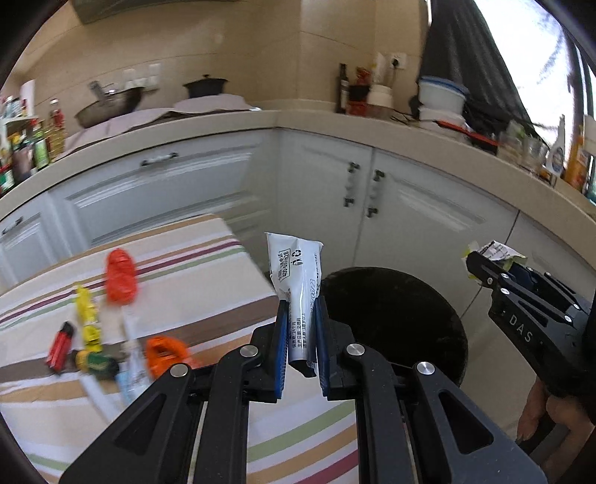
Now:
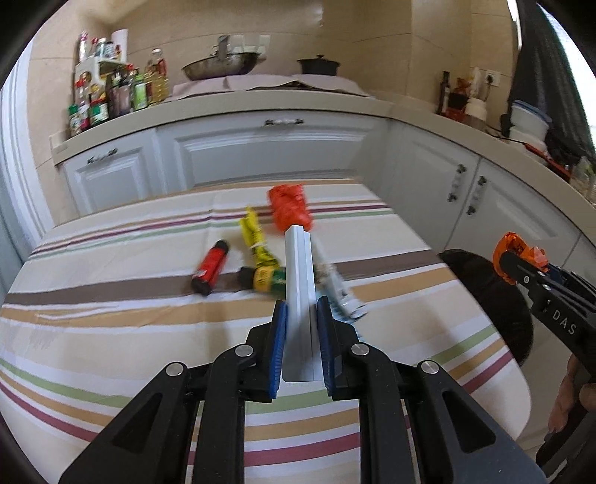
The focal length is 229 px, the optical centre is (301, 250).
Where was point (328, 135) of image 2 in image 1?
[209, 161]
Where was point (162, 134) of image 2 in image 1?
[55, 195]
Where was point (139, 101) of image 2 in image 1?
[40, 159]
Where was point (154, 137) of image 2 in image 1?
[48, 200]
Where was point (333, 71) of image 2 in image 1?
[218, 89]
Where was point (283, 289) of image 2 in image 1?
[99, 370]
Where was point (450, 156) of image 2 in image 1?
[341, 155]
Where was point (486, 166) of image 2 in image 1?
[383, 158]
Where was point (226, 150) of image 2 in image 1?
[111, 200]
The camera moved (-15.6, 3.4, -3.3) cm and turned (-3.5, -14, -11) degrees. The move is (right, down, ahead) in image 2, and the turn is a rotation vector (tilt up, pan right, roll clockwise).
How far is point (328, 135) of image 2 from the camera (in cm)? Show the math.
Same point in image 1: (209, 161)
Lens distortion: too large to triangulate
Depth by eye ≈ 69.4 cm
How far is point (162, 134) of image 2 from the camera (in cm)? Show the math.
Same point in image 1: (55, 195)
Lens distortion: too large to triangulate
Depth by eye ≈ 51.5 cm
